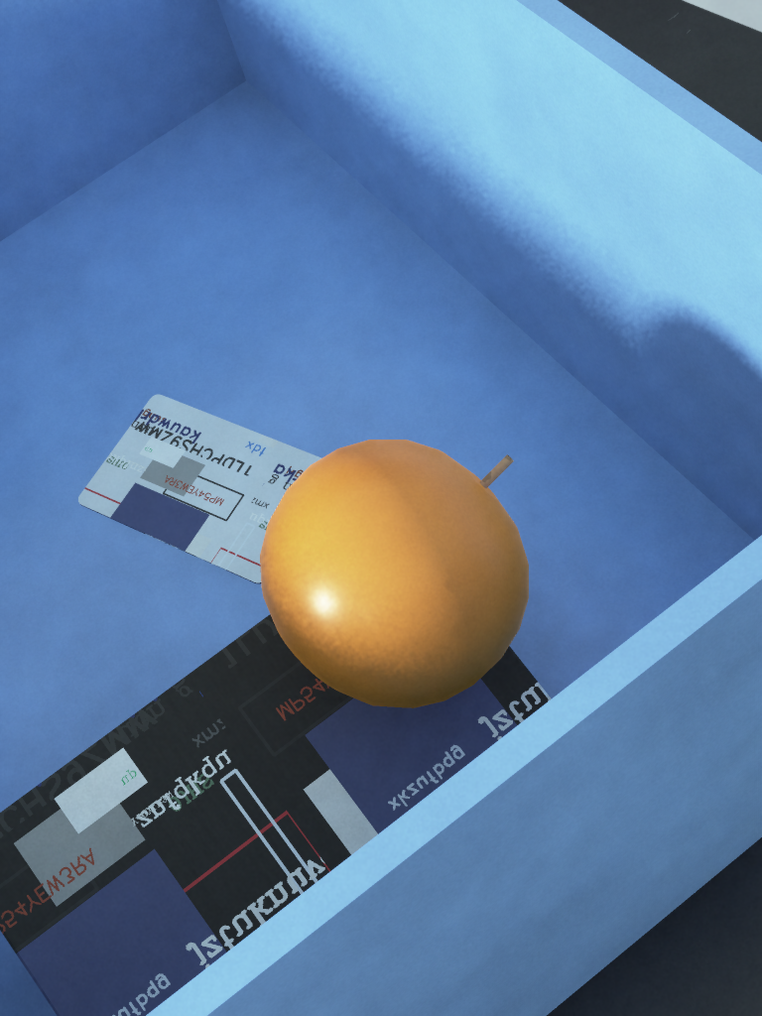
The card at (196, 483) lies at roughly 0.521m from the camera.
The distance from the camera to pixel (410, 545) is 0.341m.
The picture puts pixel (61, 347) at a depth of 0.571m.
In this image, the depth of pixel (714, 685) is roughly 0.300m.
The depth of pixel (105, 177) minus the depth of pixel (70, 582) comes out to 0.107m.
